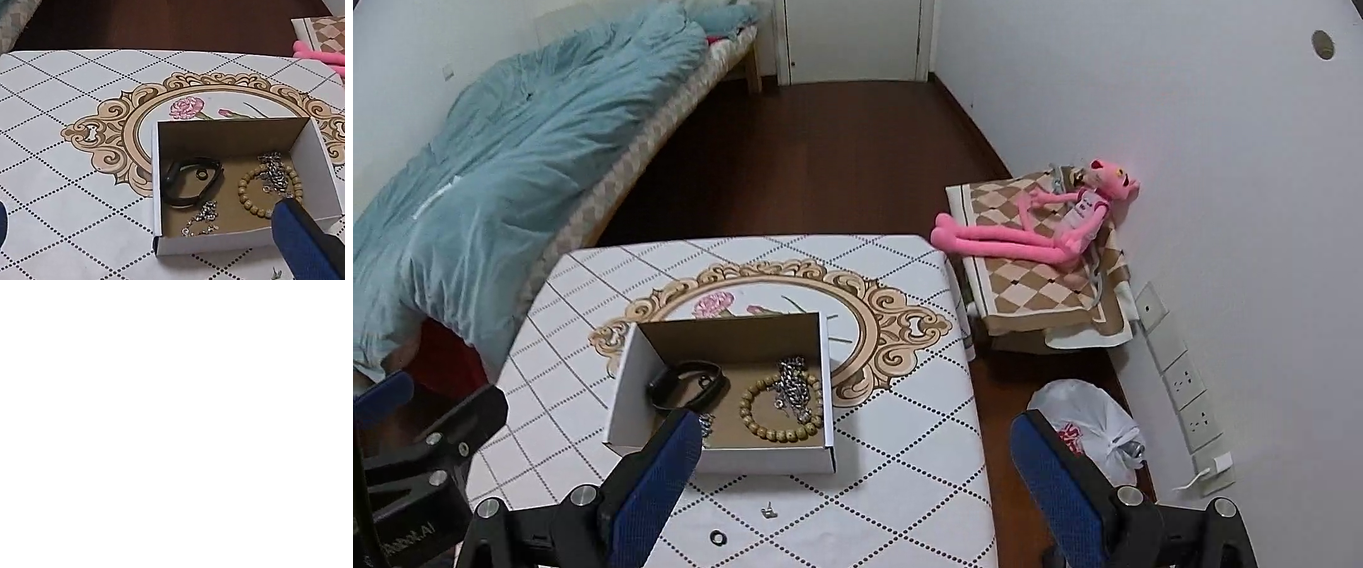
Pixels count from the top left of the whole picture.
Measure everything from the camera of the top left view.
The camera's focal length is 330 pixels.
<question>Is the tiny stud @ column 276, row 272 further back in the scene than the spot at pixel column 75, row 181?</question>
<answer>No.</answer>
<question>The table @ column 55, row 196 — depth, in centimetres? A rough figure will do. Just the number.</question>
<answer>34</answer>
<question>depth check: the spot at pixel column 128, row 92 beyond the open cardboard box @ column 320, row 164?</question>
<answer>Yes.</answer>
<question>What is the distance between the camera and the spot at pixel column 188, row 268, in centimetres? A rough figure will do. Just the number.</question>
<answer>31</answer>
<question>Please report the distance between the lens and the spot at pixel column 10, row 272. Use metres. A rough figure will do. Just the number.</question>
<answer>0.28</answer>
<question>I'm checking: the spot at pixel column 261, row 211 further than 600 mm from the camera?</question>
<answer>No.</answer>
